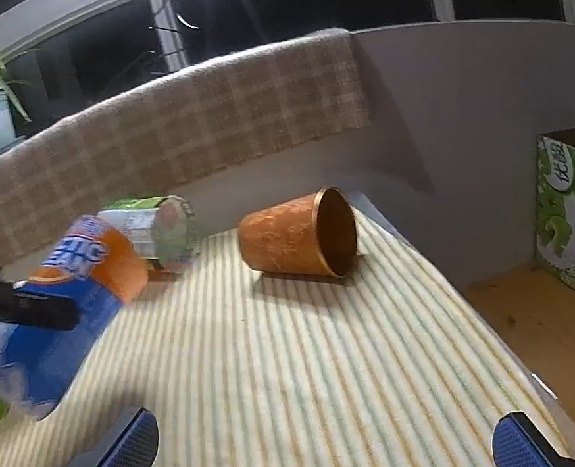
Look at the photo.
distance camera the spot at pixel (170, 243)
15.8 inches

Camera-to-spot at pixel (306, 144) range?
19.5 inches

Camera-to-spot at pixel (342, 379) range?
9.1 inches

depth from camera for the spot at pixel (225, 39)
20.5 inches

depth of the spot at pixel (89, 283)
9.3 inches

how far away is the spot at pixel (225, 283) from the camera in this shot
14.7 inches

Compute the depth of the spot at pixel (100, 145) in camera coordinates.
17.2 inches

